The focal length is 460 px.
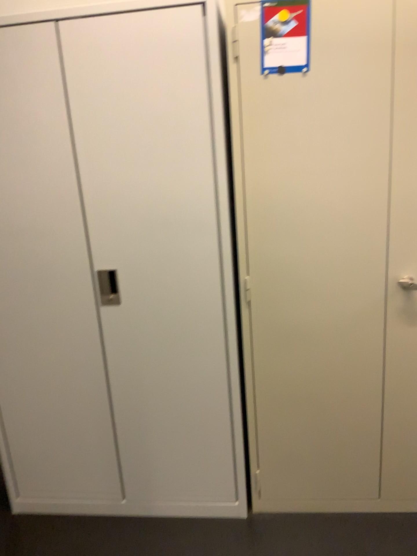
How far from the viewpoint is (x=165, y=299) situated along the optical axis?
5.43ft

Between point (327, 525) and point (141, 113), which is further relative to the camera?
point (327, 525)

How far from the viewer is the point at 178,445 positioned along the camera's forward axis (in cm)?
182

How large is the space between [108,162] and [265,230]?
57cm

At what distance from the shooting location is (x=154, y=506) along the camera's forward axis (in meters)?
1.88

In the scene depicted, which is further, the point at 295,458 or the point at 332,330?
the point at 295,458

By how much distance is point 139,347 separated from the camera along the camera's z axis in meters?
1.72

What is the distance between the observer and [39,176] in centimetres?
159

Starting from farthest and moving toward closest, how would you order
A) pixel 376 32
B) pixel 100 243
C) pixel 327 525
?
pixel 327 525 > pixel 100 243 > pixel 376 32

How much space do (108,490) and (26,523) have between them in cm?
36

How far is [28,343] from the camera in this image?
1.77 meters

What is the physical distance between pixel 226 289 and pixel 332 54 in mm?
849

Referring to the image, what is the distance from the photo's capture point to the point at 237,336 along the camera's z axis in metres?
1.76

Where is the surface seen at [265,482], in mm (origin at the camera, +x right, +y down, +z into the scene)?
(228, 835, 1844)

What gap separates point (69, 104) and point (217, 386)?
111 centimetres

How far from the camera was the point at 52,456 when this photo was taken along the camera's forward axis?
1896 millimetres

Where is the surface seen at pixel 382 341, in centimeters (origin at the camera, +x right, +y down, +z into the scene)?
(63, 25, 166)

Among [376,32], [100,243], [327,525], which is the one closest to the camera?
[376,32]

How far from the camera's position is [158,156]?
59.8 inches

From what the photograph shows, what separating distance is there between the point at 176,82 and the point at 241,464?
4.64 feet

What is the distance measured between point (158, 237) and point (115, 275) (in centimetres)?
22

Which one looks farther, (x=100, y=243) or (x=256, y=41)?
(x=100, y=243)

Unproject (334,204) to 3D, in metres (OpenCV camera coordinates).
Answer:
(0.42, -0.23, 1.54)
